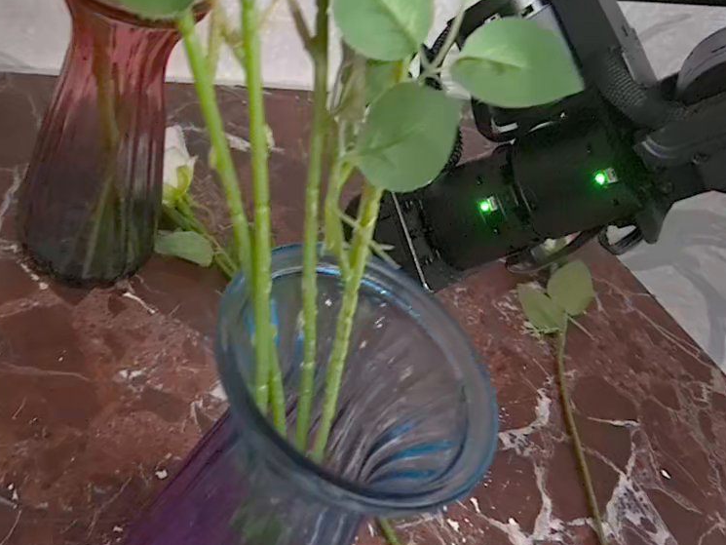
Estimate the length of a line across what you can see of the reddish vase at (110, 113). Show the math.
Physical size ≈ 7.5 cm
Endpoints: (49, 108), (164, 119)
Size in pixels = sqrt((164 - 49)^2 + (119 - 108)^2) = 116 px
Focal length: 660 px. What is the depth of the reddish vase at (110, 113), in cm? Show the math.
Depth = focal length * physical size / size in pixels = 660 * 7.5 / 116 = 42.7 cm
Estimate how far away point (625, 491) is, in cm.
53.3
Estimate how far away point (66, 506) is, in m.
0.38
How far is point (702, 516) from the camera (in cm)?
54.4
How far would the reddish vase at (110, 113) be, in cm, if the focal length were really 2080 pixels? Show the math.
Depth = focal length * physical size / size in pixels = 2080 * 7.5 / 116 = 134.5 cm
